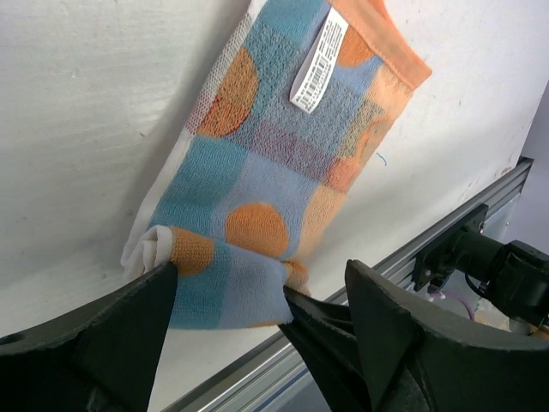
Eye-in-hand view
The barcode label at pixel (310, 86) to the patterned towel at pixel (246, 193), how far? 70 mm.
depth from camera for the patterned towel 195 mm.
Could you tell me how long the barcode label at pixel (310, 86) is in the real world? 56 mm.
i need the depth for the barcode label at pixel (310, 86) 187 mm.
